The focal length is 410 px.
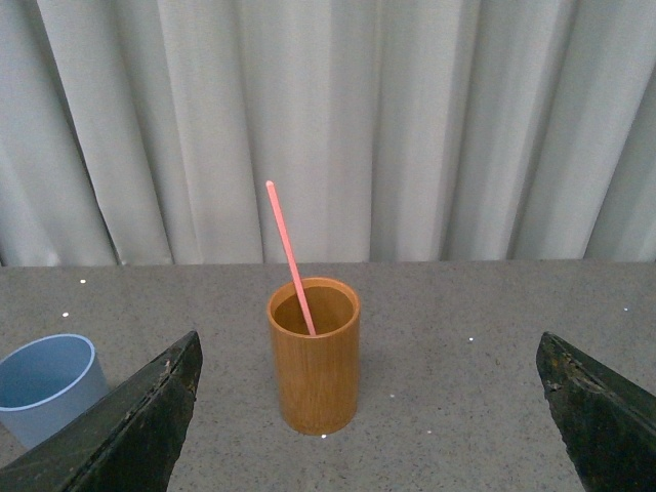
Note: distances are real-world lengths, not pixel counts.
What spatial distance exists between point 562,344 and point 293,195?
0.523 metres

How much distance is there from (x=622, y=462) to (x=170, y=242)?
64.3 centimetres

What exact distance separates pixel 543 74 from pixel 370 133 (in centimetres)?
23.1

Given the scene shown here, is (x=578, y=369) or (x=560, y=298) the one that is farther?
(x=560, y=298)

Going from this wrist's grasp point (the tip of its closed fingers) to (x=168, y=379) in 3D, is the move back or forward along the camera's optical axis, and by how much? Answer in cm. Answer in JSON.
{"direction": "back", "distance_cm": 1.8}

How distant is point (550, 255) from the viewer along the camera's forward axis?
2.156ft

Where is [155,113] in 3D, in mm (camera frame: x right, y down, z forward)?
(-233, -185, 545)

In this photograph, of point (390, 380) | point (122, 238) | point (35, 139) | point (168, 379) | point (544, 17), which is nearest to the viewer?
point (168, 379)

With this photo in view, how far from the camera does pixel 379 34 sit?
1.664 feet

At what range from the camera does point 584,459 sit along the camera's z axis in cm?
8.3

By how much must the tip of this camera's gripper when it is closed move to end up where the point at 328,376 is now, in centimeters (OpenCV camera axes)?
(-0.8, 8.4, 24.4)

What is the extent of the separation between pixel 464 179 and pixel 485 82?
0.468 ft

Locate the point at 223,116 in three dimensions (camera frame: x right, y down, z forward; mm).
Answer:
(-133, -171, 517)

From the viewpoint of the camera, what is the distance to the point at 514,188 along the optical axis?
59.4 cm

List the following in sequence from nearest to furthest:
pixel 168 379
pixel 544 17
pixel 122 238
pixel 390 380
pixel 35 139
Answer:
pixel 168 379
pixel 390 380
pixel 544 17
pixel 35 139
pixel 122 238

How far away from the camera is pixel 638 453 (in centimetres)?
7.1

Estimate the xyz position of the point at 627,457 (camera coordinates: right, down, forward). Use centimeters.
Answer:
(5.4, 3.7, 7.3)

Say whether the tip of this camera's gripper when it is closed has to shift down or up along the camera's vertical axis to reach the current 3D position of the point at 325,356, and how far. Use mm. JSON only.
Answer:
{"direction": "down", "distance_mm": 63}

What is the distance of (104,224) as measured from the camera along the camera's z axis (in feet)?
2.002

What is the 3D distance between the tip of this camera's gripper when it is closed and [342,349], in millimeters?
244

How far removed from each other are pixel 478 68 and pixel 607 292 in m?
0.363

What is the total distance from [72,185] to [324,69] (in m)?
0.383

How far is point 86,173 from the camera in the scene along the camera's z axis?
57.2cm

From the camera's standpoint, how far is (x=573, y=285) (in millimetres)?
589

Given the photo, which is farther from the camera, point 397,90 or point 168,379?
point 397,90

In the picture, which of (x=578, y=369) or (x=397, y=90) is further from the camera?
(x=397, y=90)

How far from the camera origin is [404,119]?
56.2 centimetres
